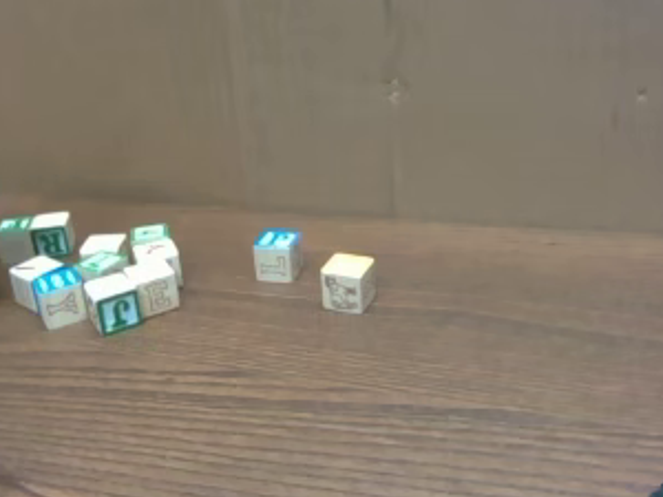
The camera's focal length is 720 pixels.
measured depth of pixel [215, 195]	710 millimetres.
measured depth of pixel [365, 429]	393 millimetres.
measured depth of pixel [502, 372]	434 millimetres.
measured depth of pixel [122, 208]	724 millimetres.
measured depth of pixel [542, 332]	472 millimetres.
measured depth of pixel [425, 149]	621 millimetres.
